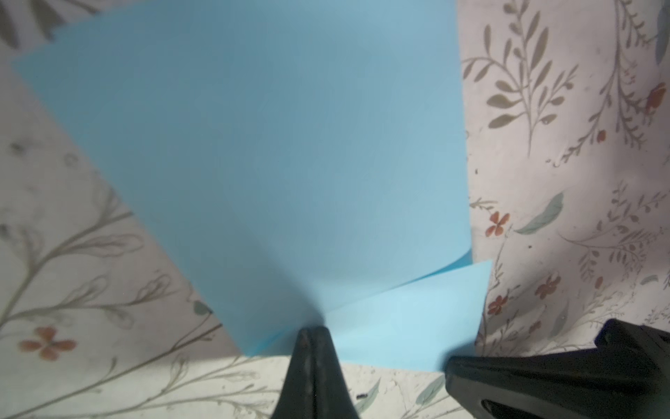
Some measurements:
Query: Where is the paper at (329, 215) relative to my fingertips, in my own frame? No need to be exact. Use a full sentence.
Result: The hand-frame displacement from the fingertips to the paper at (329, 215) is 1 cm to the right, 5 cm up and 1 cm forward.
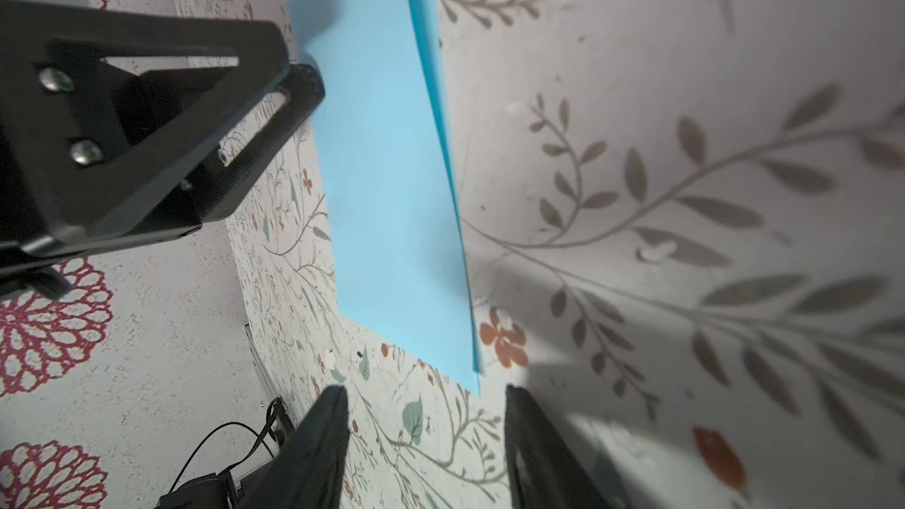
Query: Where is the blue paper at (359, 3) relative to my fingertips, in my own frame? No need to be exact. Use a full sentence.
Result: The hand-frame displacement from the fingertips to the blue paper at (359, 3) is 2 cm to the left, 9 cm up and 7 cm forward.
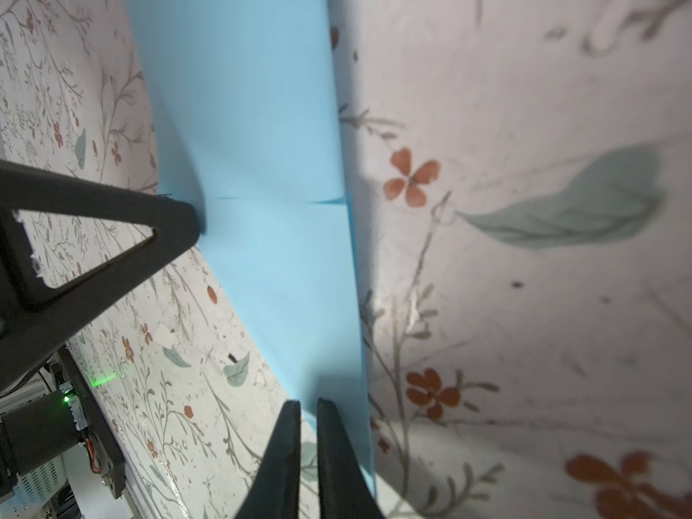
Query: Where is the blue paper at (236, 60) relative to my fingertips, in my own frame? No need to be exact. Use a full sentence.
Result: The hand-frame displacement from the fingertips to the blue paper at (236, 60) is 2 cm to the left, 10 cm up and 4 cm forward.
